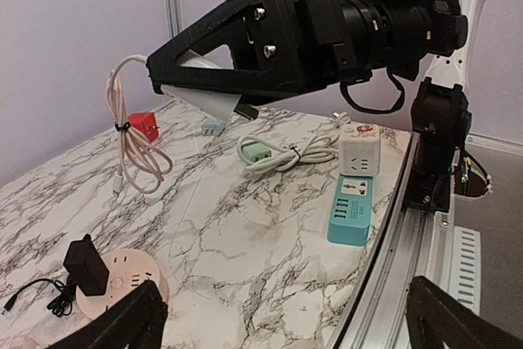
A helper must lay a rope straight from the camera to one object. Which requires the shortest rope, the teal power strip or the black adapter?
the black adapter
Seen from the camera, in which direction would pushing the teal power strip sideways first bring it nearer to the black adapter: right or left?
left
Which is nearer the left edge of the frame, the black adapter or the white cube socket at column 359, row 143?
the black adapter
Would rotating the camera to the right push the white cube socket further from the centre of view?
no
Which way, right or left, should a helper shove the teal power strip, as seen by the camera, so the gap between it and the gripper grows?
right
